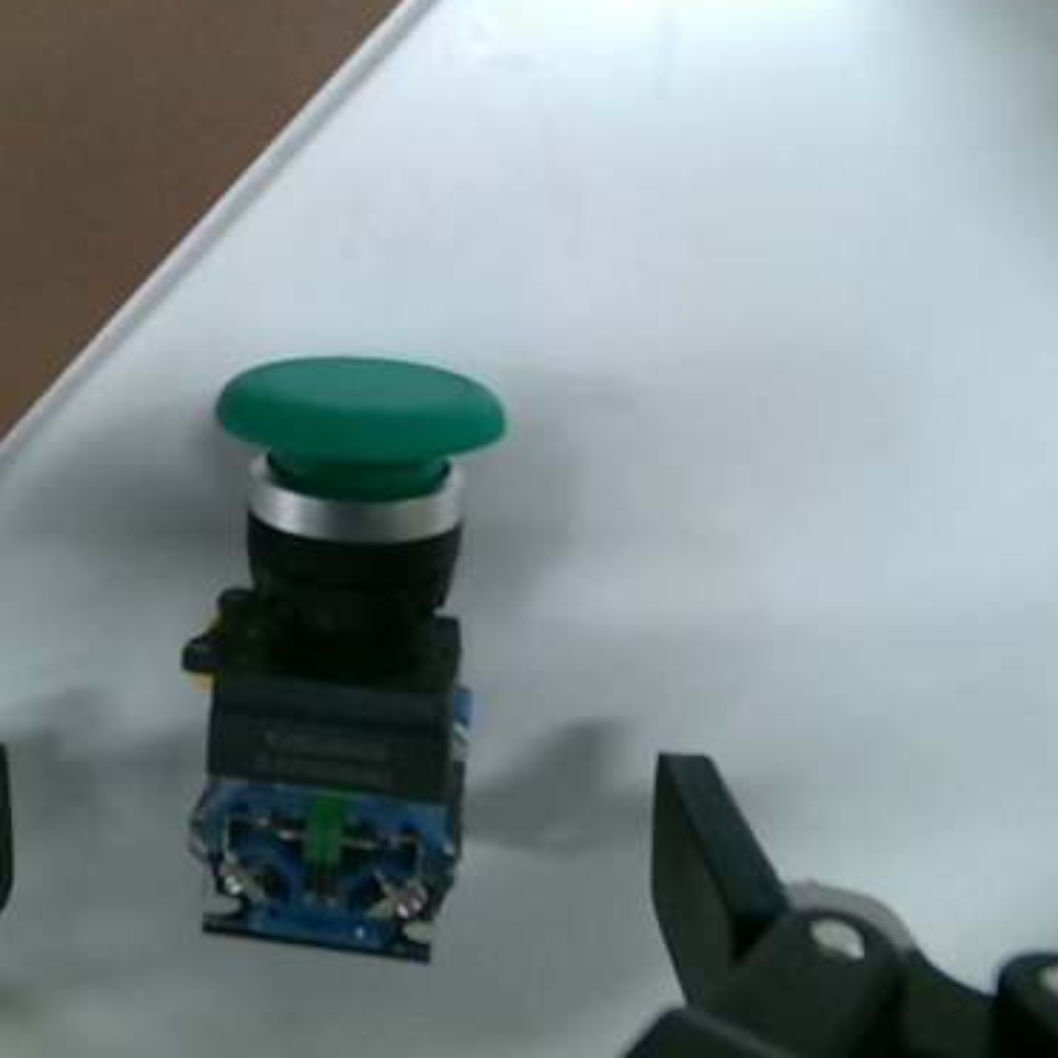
Measured end to end, the green-capped button is approximately 4.1 centimeters.
